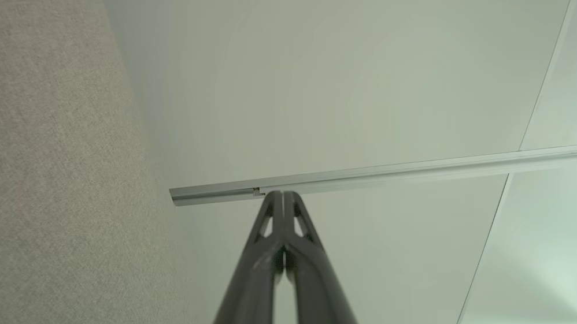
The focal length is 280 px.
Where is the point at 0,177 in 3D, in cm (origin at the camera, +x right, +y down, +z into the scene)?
(-17.1, 0.9, 16.2)

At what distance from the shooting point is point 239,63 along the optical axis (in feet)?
2.11

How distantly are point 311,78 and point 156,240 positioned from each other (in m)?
0.48

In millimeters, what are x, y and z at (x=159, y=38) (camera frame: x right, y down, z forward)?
(-270, -260, 609)

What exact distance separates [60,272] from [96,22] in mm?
264

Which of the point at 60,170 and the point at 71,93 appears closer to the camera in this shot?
the point at 60,170

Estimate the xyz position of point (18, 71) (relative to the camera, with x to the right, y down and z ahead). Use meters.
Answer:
(-0.182, -0.062, 0.188)

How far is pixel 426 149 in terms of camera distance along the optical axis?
747 mm

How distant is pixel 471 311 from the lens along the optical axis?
107.7 cm

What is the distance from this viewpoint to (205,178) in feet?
2.52

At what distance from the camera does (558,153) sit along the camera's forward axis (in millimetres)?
762

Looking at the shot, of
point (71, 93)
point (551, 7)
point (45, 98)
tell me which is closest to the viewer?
point (45, 98)

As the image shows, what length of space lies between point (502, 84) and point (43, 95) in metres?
0.84

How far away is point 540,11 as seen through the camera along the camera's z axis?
0.60 m

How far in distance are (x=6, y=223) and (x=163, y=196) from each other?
10.28 inches

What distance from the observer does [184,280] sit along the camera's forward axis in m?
0.44

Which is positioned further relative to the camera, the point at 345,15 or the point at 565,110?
the point at 565,110

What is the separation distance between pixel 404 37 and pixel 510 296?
1096 mm

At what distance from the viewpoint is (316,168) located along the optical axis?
770 mm

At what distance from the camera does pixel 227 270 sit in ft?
3.02

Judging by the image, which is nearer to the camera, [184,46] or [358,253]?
[184,46]

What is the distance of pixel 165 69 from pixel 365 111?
47.1 centimetres

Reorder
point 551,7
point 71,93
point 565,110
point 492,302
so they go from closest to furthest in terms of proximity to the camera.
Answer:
point 71,93, point 551,7, point 565,110, point 492,302
